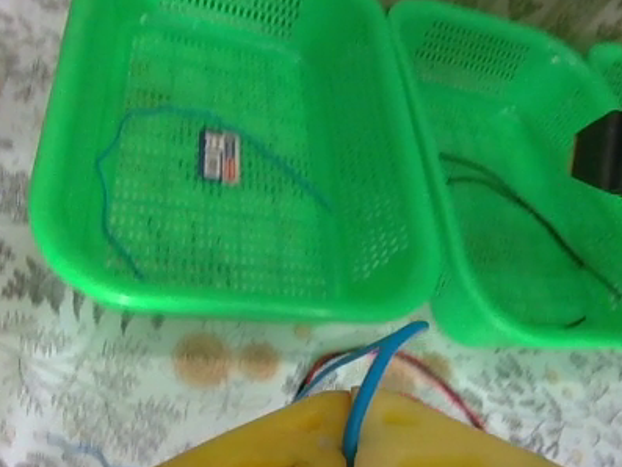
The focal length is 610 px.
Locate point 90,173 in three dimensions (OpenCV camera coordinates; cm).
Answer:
(-16.2, -4.5, 45.3)

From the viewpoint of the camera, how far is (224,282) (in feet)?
1.52

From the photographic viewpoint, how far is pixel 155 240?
463mm

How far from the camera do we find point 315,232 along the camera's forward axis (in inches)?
20.50

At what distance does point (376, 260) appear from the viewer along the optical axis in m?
0.47

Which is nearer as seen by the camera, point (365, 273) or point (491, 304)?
point (491, 304)

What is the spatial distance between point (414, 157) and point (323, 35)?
20.7cm

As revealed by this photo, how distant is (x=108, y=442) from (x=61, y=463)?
0.03 metres

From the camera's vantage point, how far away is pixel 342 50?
1.944ft

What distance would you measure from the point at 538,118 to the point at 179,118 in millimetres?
417

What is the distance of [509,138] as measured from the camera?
691 mm

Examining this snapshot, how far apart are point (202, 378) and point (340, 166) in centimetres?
22.3

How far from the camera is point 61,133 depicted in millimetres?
369

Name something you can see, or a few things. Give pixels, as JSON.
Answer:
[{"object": "blue cable", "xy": [376, 369]}]

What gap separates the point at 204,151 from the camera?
0.52m

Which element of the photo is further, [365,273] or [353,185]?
[353,185]

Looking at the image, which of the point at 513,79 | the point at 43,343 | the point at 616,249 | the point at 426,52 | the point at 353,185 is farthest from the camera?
the point at 513,79

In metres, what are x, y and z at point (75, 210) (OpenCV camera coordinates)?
(-0.148, -0.015, 0.391)
